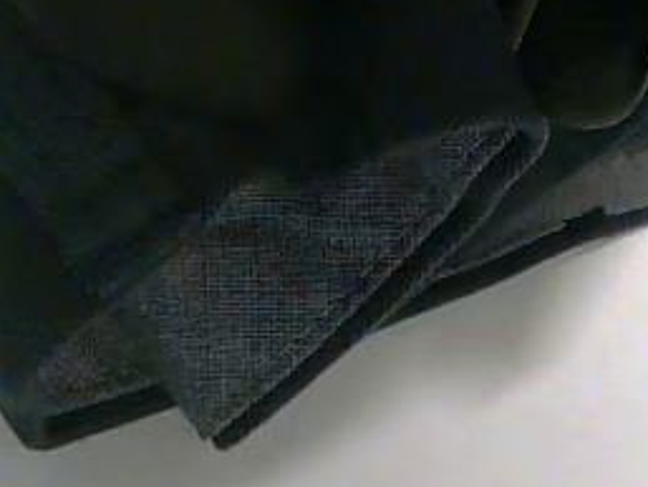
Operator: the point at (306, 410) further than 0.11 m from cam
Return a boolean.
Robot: true
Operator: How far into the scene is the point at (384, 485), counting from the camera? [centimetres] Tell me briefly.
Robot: The point at (384, 485) sits 14.8 cm from the camera.
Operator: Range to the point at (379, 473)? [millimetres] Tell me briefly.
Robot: The camera is separated from the point at (379, 473) by 149 mm.
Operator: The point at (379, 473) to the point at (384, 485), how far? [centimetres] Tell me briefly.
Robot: Taking depth into account, the point at (379, 473) and the point at (384, 485) are 0.2 cm apart.
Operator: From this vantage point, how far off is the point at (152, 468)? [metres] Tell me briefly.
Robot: The point at (152, 468) has a depth from the camera of 0.137 m.
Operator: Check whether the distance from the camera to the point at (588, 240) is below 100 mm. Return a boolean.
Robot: false
